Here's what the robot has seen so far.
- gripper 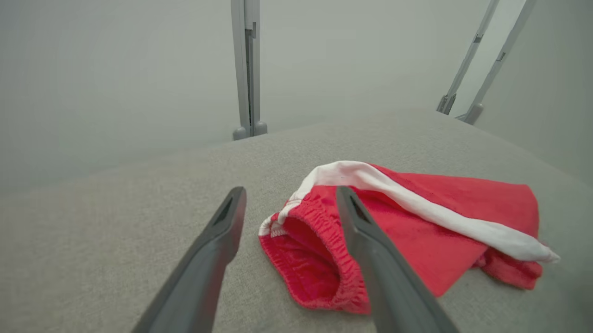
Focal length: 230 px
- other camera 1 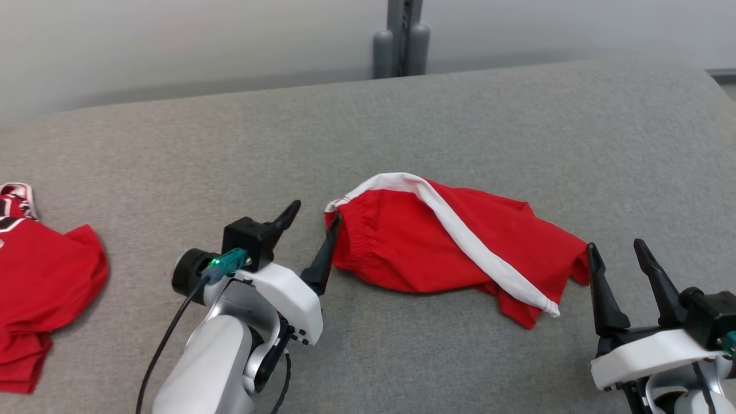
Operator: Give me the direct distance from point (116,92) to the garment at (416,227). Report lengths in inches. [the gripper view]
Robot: distance from point (116,92) to the garment at (416,227) is roughly 23.9 inches
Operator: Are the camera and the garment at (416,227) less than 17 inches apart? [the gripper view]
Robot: yes
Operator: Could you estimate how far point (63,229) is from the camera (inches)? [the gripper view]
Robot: The scene depth at point (63,229) is 8.7 inches.
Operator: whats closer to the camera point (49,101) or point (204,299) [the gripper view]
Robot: Of point (49,101) and point (204,299), nearest the camera position is point (204,299).
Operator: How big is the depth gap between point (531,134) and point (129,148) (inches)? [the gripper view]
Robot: How much farther point (531,134) is than point (129,148) from the camera: 10.5 inches.
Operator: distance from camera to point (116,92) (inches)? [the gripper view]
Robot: The range from the camera to point (116,92) is 18.5 inches.
